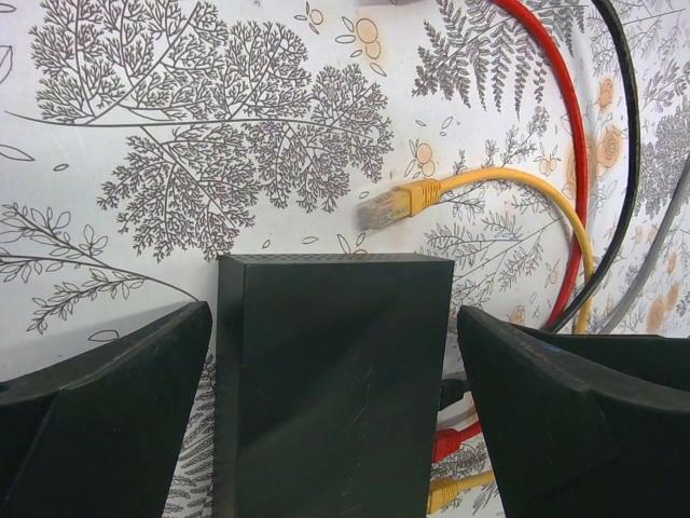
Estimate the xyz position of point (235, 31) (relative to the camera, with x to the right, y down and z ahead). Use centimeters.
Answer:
(-3.5, -8.0, 14.5)

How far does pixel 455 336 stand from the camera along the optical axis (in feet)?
0.778

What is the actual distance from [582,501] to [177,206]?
13.4 cm

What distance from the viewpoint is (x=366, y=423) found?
0.564 ft

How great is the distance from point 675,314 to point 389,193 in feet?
1.389

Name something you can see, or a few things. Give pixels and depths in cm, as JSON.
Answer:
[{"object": "flat black switch box", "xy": [334, 378], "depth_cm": 15.9}]

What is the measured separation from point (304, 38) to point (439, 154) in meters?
0.086

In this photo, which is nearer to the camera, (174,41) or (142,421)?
(142,421)

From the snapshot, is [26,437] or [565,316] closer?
[26,437]

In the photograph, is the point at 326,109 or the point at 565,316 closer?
the point at 326,109

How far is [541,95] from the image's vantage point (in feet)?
0.818

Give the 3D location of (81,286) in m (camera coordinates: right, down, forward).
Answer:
(-0.079, 0.007, 0.130)

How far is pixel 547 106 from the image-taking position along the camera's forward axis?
25.4 cm

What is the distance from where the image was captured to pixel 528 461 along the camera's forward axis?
95 mm

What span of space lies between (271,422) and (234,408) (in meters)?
0.014

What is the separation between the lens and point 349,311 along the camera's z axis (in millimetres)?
159

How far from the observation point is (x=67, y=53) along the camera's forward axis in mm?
119

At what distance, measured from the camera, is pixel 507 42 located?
8.86 inches
